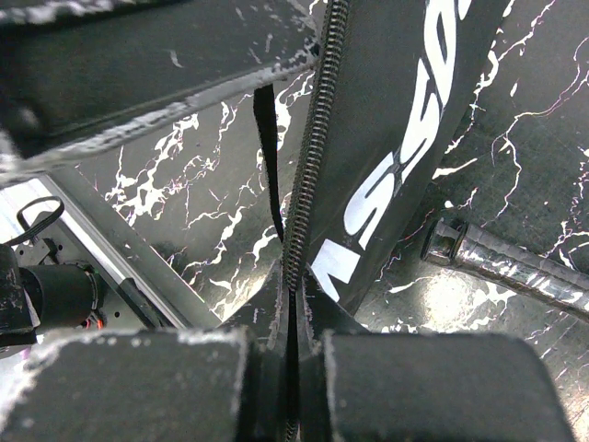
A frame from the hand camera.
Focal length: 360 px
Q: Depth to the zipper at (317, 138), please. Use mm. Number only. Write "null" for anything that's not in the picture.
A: 115
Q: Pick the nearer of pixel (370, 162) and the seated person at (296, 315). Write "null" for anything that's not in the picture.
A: null
